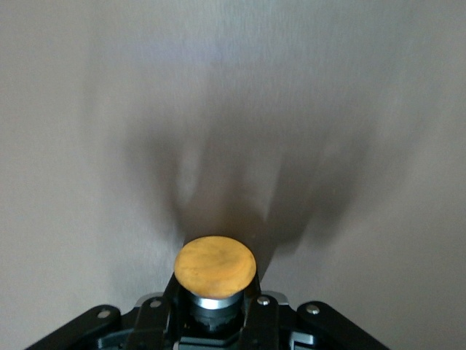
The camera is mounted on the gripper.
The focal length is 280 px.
A grasp on the yellow button seen at 214,265 requires a jaw opening of about 3.9 cm.
The camera depth at the yellow button seen at 214,265 is 13.4 cm.
